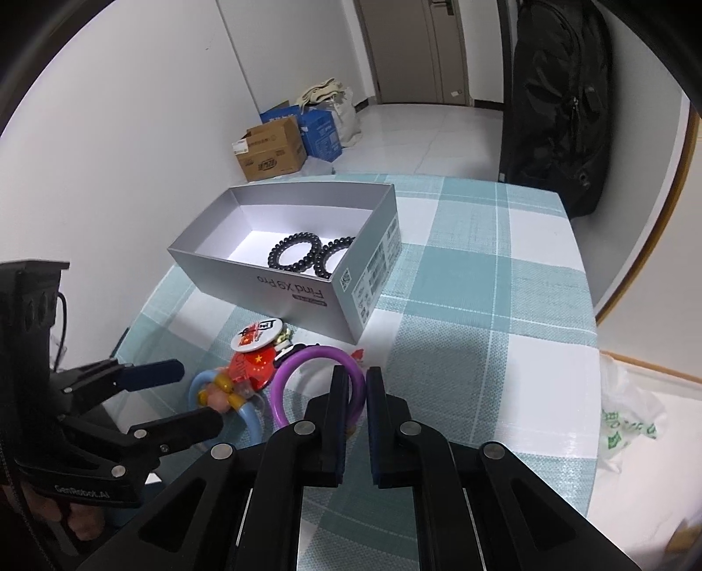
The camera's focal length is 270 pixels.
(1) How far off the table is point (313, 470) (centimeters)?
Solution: 7.9 cm.
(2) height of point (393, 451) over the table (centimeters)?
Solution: 7.0 cm.
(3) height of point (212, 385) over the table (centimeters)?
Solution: 3.2 cm.
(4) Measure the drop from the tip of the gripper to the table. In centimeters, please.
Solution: 3.0 cm.
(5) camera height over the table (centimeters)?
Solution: 15.3 cm.
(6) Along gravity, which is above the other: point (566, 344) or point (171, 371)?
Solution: Point (171, 371).
